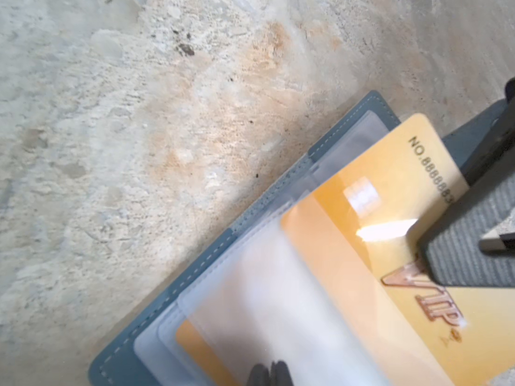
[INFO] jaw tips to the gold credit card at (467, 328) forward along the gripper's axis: 9 millimetres
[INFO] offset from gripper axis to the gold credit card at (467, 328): right 64 millimetres, up 10 millimetres
